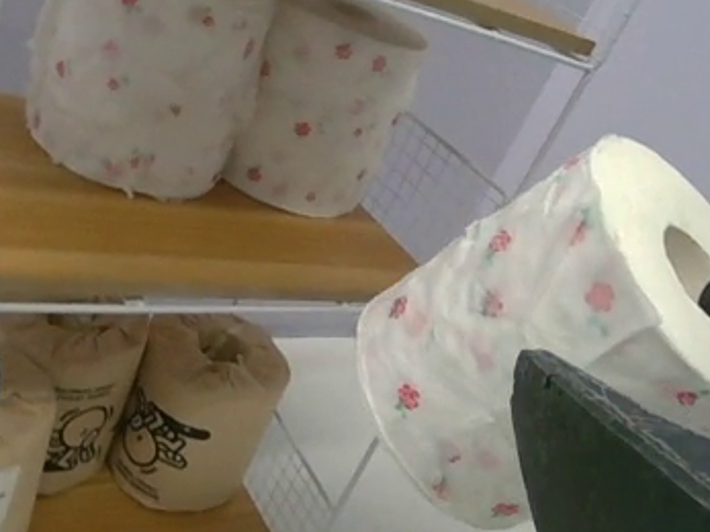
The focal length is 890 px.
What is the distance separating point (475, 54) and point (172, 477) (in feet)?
1.506

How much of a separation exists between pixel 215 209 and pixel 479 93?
421 mm

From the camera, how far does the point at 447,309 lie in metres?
0.313

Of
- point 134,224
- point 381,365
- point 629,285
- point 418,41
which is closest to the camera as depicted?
point 629,285

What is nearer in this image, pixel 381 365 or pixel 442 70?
pixel 381 365

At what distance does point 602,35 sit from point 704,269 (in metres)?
0.571

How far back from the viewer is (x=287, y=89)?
0.495 metres

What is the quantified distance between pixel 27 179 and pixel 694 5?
0.596 metres

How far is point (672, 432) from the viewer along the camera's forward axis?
10.7 centimetres

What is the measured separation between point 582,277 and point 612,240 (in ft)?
0.048

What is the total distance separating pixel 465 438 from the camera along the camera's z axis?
31.2cm

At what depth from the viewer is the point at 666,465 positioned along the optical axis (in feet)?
0.313

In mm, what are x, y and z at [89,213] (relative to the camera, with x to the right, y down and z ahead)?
(-133, -26, 431)

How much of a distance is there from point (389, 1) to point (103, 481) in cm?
40.2

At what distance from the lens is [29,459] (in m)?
0.462

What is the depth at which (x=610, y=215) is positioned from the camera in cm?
27.6

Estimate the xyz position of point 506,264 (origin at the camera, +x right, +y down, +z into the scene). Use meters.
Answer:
(0.049, 0.000, 0.298)

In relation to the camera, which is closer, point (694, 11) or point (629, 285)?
point (629, 285)

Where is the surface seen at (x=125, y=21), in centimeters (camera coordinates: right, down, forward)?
(-11.2, -11.9, 42.4)

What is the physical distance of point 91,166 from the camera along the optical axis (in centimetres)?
45.8

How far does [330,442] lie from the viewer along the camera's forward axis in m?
0.782

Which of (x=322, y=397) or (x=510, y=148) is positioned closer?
(x=322, y=397)

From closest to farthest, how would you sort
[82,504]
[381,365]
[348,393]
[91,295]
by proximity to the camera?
[381,365] → [91,295] → [82,504] → [348,393]
